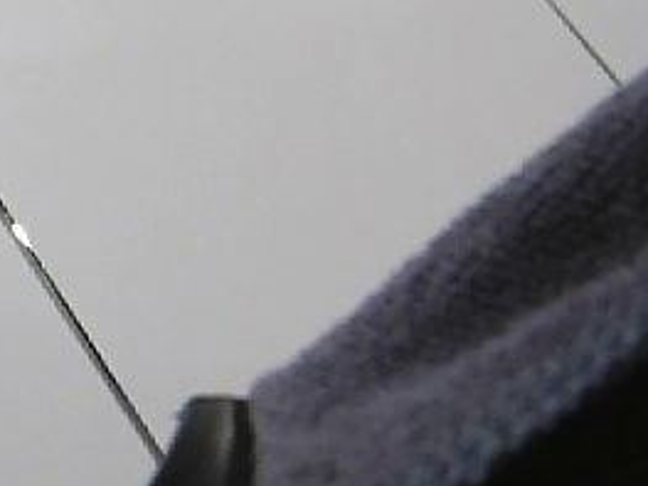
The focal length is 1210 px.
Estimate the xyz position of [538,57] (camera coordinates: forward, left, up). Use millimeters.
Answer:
(834, -146, 127)

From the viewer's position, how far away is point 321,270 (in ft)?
2.622

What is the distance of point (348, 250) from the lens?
0.802 meters

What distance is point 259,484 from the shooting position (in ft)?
0.331

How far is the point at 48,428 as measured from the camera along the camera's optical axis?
30.48 inches

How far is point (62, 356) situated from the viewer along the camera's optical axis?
0.785 metres

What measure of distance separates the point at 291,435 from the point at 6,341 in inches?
27.98

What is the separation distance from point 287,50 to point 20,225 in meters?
0.217

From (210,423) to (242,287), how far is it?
688mm

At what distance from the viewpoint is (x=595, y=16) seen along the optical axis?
2.776ft

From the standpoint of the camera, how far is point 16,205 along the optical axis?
2.642 ft

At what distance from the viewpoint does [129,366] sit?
78.5cm

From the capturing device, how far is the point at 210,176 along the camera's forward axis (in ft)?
2.667

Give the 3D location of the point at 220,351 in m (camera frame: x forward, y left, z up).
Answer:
(0.787, 0.067, -0.070)

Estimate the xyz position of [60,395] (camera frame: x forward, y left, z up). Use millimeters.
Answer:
(779, 169, -98)

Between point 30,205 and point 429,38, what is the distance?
11.64 inches
